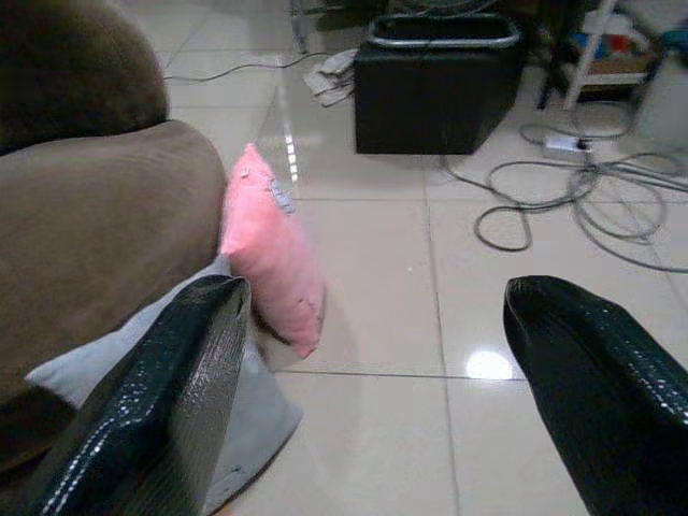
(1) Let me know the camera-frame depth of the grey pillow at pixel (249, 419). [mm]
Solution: I'd say 660 mm.
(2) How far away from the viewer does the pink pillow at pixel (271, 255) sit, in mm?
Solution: The pink pillow at pixel (271, 255) sits about 708 mm away.
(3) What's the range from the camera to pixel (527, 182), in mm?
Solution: Close to 1202 mm.
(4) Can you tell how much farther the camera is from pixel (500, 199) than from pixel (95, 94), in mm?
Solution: Close to 362 mm.
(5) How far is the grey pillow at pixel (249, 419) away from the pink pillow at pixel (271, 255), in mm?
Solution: roughly 254 mm
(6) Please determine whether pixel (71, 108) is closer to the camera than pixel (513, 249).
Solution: Yes.
